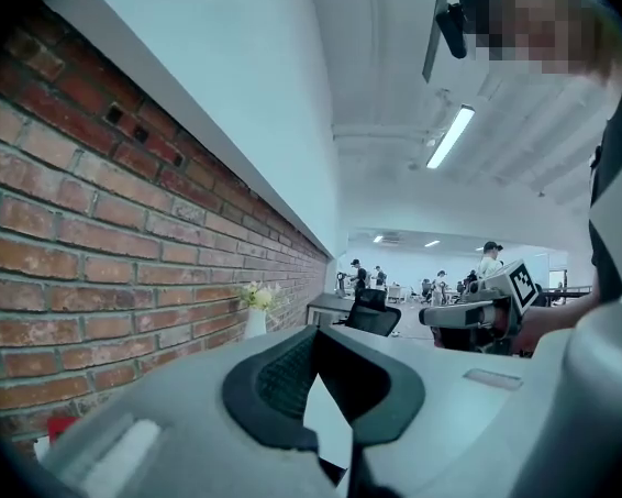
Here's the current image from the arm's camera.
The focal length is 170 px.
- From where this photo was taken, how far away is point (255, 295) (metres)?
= 0.565
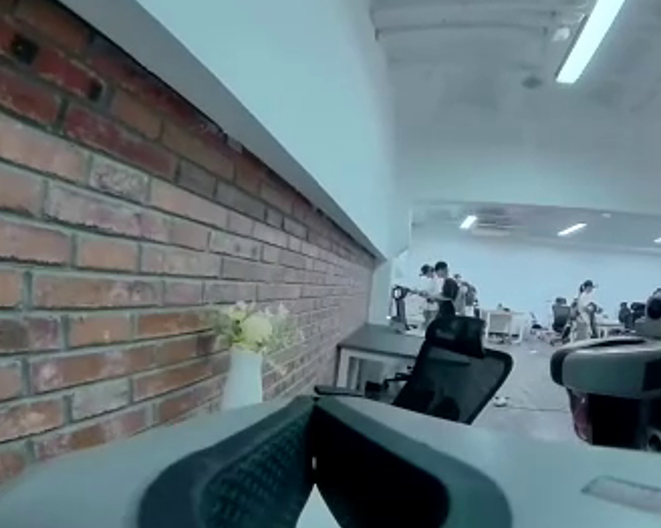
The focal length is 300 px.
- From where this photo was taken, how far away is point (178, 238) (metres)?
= 0.546
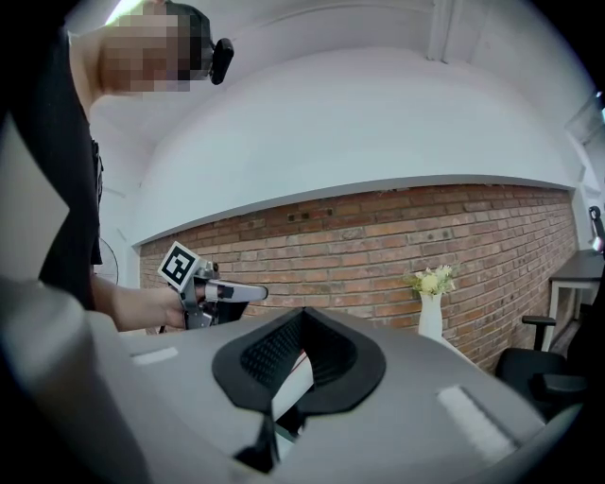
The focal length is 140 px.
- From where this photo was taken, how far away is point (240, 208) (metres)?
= 0.669
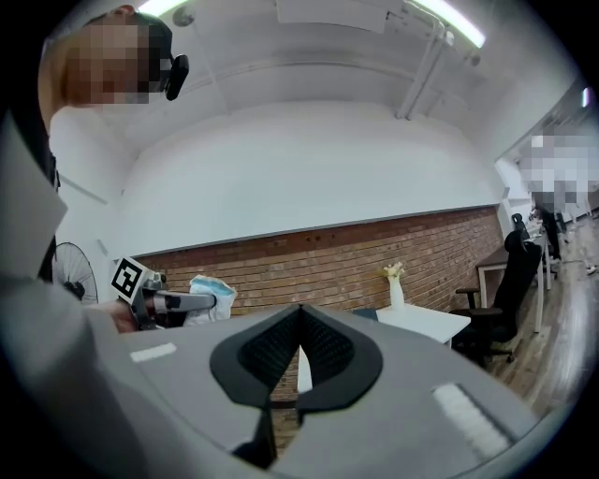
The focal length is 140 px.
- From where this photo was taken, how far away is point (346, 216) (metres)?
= 0.969
